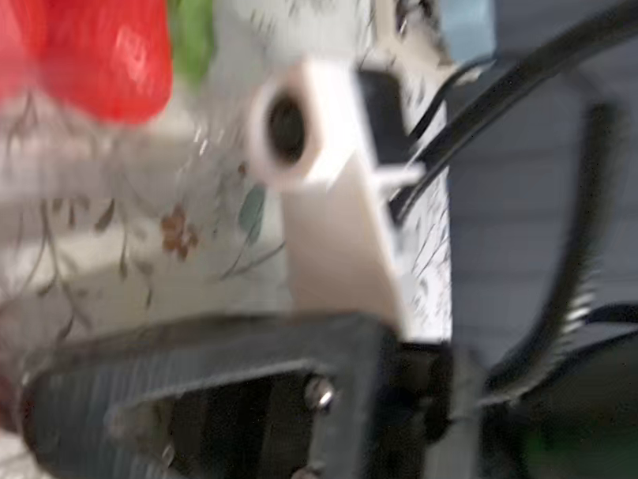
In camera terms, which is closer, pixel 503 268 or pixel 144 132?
pixel 144 132

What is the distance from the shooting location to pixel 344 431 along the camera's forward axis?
0.116 metres

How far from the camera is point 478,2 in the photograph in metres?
0.344

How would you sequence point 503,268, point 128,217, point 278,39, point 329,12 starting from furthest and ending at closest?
point 503,268 → point 329,12 → point 278,39 → point 128,217

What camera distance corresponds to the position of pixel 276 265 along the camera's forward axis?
9.83 inches

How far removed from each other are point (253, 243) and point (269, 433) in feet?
0.398

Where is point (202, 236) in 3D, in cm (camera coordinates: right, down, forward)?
(-4.5, 0.0, 20.4)

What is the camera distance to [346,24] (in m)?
0.324

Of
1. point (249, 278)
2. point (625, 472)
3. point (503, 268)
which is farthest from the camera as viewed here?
point (503, 268)

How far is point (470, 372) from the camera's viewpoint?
13.1 cm

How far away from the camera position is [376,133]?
154 millimetres

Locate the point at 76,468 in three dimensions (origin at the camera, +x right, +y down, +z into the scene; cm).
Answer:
(-4.4, 3.9, 8.8)

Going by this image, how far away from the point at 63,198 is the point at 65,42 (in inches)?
2.00

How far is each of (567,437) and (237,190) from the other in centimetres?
14.7

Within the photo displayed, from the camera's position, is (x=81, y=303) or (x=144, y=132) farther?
(x=144, y=132)

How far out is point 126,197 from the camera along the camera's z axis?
17.0cm

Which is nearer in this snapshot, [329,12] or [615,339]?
[615,339]

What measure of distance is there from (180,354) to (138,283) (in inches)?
3.11

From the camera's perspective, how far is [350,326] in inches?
4.80

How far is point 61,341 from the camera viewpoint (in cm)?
14.6

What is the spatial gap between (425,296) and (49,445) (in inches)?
15.46

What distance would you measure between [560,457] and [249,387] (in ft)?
0.321

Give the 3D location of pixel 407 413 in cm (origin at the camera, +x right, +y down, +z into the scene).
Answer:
(2.1, 4.0, 12.6)
